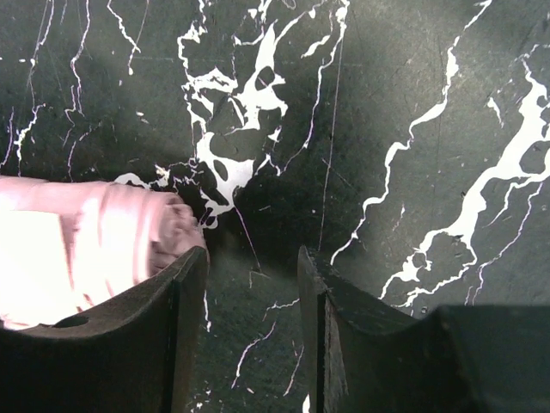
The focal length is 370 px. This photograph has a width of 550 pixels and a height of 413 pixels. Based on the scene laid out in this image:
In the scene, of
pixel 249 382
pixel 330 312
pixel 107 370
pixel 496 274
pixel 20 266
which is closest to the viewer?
pixel 107 370

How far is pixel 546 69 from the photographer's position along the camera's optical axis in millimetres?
129

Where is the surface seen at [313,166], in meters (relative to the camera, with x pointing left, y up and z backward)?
(-0.016, 0.017, -0.156)

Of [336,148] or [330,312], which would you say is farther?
[336,148]

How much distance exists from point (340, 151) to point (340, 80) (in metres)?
0.027

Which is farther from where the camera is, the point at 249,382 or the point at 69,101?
the point at 249,382

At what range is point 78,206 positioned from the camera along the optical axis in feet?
0.436

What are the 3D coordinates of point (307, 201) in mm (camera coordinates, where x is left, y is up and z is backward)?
(-14, 2, -162)

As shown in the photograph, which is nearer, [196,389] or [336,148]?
[336,148]

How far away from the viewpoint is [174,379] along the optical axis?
9.6cm

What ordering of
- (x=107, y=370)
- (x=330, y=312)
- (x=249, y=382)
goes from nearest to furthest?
(x=107, y=370), (x=330, y=312), (x=249, y=382)

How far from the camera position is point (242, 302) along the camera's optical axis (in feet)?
0.611

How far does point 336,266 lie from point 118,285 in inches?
3.63

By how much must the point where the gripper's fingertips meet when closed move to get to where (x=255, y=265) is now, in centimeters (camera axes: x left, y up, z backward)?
(-0.1, -0.9, -2.9)

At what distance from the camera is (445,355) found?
0.118 feet

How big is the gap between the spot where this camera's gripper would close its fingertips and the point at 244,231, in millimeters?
25

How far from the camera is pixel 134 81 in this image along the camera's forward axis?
0.519 ft

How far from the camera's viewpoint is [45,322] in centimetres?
13.6

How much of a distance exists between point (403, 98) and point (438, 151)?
2.5cm

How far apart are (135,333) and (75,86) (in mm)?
137

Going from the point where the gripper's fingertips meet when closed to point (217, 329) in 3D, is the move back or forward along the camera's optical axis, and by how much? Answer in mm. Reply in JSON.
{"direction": "forward", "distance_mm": 46}

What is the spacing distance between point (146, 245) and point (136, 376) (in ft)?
0.222

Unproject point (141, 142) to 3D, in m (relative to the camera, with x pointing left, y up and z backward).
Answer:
(0.060, 0.029, -0.167)

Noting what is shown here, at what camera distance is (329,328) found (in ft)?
0.253

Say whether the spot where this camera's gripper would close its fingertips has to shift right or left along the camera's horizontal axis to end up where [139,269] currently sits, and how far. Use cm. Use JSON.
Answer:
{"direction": "left", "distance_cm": 3.8}

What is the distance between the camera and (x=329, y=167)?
6.11 inches

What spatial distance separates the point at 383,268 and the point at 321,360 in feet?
0.286
